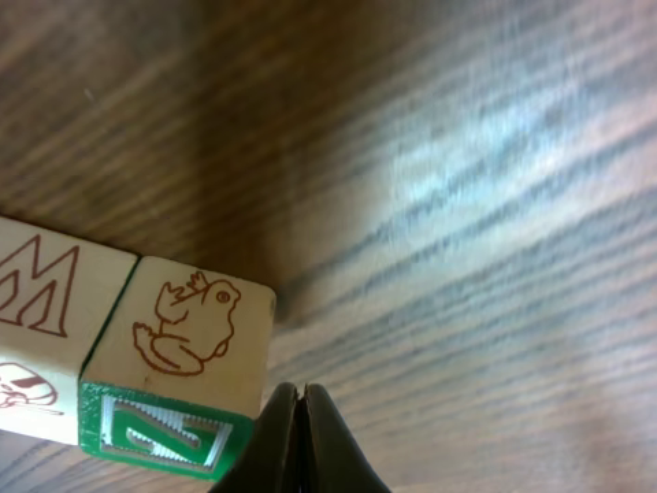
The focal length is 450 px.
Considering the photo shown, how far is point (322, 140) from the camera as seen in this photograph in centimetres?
7.6

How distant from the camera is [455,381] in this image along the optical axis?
11.9 cm

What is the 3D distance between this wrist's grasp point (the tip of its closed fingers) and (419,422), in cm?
5.4

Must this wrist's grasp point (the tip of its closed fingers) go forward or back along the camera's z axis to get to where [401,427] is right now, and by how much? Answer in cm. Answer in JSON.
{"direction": "forward", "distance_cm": 4.0}

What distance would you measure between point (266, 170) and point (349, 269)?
2.8 centimetres

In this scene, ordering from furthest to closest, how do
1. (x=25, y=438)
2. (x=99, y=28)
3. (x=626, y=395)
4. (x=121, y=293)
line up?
(x=25, y=438), (x=626, y=395), (x=121, y=293), (x=99, y=28)

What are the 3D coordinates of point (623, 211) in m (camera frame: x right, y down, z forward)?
(0.054, -0.006, 0.084)

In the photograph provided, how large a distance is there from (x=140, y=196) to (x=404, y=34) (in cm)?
5.5

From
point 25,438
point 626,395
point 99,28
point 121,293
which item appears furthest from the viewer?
point 25,438

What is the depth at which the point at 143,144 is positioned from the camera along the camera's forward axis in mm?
76

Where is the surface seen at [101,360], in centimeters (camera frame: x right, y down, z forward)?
(-4.0, 2.0, 7.5)

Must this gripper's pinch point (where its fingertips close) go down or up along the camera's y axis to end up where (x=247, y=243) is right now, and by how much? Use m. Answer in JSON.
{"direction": "up", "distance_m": 0.035}

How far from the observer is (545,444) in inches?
5.47

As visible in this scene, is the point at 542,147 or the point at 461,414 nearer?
the point at 542,147

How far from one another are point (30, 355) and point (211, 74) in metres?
0.06

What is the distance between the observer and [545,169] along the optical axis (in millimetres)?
79

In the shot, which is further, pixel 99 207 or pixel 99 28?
pixel 99 207

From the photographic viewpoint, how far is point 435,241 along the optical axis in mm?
89

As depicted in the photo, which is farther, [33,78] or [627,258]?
[627,258]

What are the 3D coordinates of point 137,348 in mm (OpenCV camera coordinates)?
(-35, 19, 78)

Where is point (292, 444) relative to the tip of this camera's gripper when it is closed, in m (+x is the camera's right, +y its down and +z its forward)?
(0.001, -0.002, -0.023)

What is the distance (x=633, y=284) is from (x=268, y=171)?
0.08m

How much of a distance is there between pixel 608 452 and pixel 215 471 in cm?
12.1

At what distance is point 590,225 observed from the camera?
0.09m

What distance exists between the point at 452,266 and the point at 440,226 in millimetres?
11

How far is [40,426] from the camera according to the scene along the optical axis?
0.08m

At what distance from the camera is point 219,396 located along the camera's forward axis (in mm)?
78
